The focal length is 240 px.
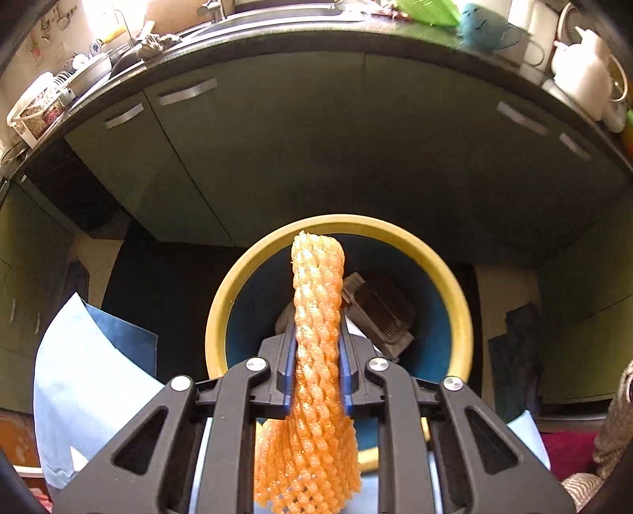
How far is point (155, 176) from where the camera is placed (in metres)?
0.528

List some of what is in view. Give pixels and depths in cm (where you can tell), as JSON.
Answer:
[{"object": "orange foam mesh fruit sleeve", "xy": [316, 315]}, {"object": "yellow-rimmed dark blue waste bin", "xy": [455, 293], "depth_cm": 18.9}]

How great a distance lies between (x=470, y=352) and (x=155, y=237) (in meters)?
1.130

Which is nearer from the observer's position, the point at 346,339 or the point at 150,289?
the point at 346,339

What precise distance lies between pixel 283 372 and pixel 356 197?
528 millimetres

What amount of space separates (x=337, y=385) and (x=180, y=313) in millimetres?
925

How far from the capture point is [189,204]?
651mm

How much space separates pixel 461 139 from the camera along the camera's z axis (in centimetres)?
34.6

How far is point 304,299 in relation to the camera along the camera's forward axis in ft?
0.335

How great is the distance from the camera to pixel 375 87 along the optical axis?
297 mm

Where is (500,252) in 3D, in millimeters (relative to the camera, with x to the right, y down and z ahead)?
(658, -27, 679)

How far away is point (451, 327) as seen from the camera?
184 mm

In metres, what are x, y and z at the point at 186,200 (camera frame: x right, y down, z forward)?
(-0.375, -0.173, 0.631)

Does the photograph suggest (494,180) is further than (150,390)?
Yes

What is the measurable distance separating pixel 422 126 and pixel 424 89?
75 millimetres

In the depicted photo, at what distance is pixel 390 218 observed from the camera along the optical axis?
2.019 ft

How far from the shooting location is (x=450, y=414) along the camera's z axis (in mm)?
50

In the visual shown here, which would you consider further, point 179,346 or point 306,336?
point 179,346
